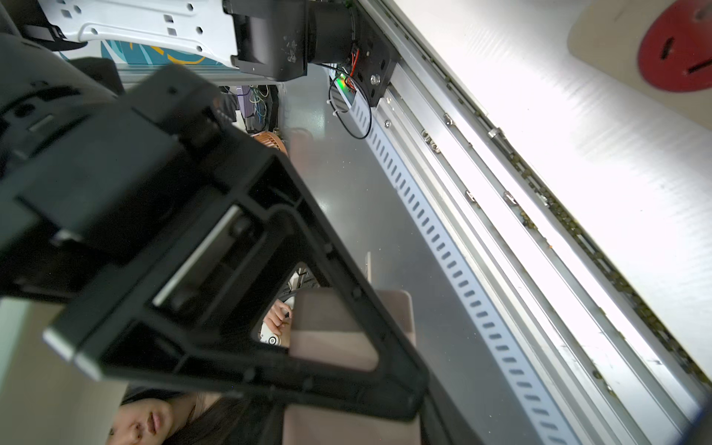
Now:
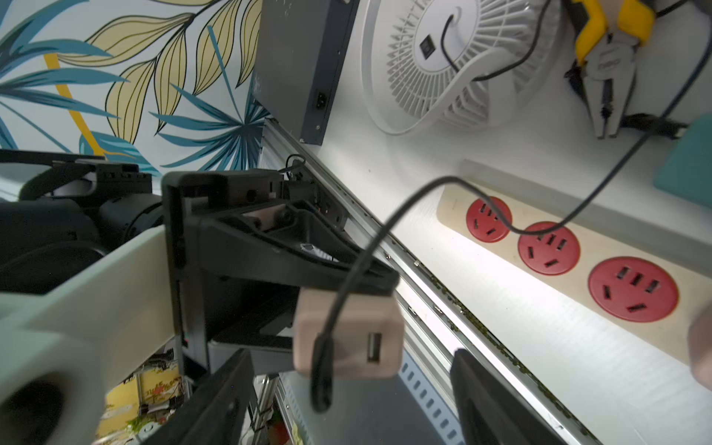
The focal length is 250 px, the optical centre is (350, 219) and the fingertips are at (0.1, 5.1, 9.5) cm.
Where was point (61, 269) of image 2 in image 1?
out of view
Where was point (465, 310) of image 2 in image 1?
[552, 204]
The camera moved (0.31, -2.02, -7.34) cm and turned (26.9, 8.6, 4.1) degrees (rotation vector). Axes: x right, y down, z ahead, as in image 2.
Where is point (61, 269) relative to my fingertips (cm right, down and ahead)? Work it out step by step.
In image 1: out of view, so can't triangulate
Depth ≈ 12.2 cm
Right of the camera = (x - centre x) * depth / focal length = (61 - 350) * 12.2 / 250 = -14.1 cm
Down from the camera = (y - centre y) * depth / focal length = (269 - 219) * 12.2 / 250 = 2.4 cm
Offset = (right, down, depth) - fingertips = (-14.1, 2.4, 12.2) - (0.1, 5.1, 9.5) = (-14.2, -2.7, 2.7) cm
Would closing now pinch that exact spot? no
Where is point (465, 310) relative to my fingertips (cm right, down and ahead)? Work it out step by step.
In image 1: (552, 204)
Lens distortion: small
Corrected for the turn = (552, 204) rotated by (-26.9, -8.6, -4.1) degrees = (510, 309)
Shift in x = 510 - 465 = 45 px
Pixels from centre = 510 - 350 = 160 px
Depth = (focal length * move right - pixels from centre * move ahead) / shift = (250 * 0.31 - 160 * (-7.34)) / 45 = (77.5 - (-1174.4)) / 45 = 1251.9 / 45 = 27.8 cm
Right of the camera ≈ 12.9 cm
Down from the camera ≈ 9.5 cm
Offset = (right, down, depth) - fingertips = (12.9, 9.5, 27.8) - (0.1, 5.1, 9.5) = (12.8, 4.4, 18.3) cm
Would closing now pinch that exact spot? no
